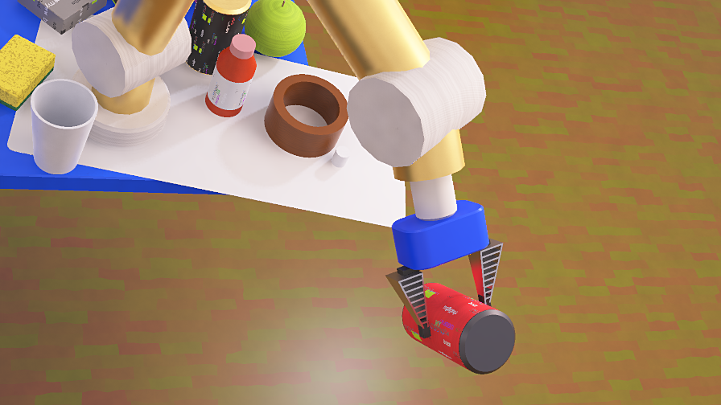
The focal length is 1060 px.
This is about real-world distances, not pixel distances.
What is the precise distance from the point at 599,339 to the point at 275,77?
1.169m

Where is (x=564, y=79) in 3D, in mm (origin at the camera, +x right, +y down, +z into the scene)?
(535, -322, 2783)

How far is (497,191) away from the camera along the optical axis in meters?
2.468

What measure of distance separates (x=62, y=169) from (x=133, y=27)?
0.650ft

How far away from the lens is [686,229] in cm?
259.9

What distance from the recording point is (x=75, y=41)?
1.215 m

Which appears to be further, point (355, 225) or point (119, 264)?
point (355, 225)

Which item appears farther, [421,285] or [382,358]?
[382,358]

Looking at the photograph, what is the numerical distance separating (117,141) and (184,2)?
0.236m

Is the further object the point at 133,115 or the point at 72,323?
the point at 72,323

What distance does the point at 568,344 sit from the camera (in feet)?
7.453

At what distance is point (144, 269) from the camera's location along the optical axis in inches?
80.48

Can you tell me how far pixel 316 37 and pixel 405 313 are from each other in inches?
61.05

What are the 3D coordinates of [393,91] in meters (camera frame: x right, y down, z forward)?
(0.030, -0.102, 0.968)

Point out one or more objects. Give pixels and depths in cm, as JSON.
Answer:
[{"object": "sponge", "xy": [22, 70], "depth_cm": 127.8}, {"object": "cap", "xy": [340, 157], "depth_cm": 137.1}, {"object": "bottle", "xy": [232, 77], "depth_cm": 131.7}]

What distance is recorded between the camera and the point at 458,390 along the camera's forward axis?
211.4cm

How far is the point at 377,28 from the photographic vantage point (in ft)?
3.188

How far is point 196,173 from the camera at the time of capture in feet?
4.292
